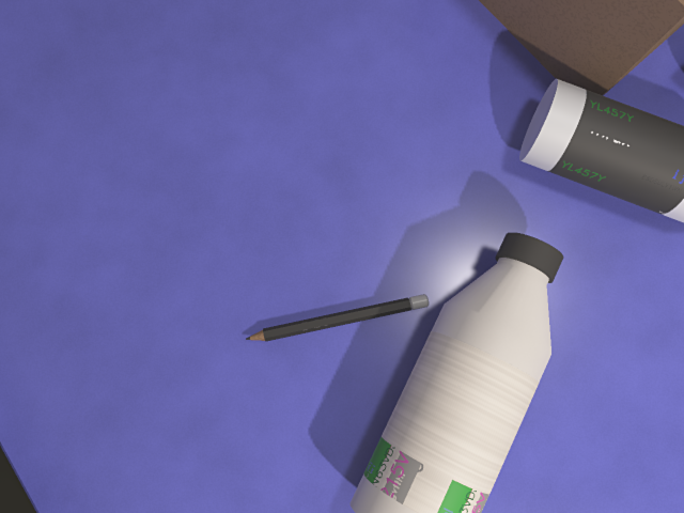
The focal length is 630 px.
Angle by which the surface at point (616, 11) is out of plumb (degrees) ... 0
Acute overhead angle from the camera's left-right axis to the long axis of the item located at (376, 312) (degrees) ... 12
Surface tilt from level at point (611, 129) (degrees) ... 4
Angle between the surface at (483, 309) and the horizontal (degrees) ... 40
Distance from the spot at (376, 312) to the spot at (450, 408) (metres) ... 0.072
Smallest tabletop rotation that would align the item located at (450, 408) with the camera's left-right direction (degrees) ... 64
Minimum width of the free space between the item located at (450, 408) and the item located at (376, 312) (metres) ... 0.012
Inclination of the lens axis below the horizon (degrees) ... 82
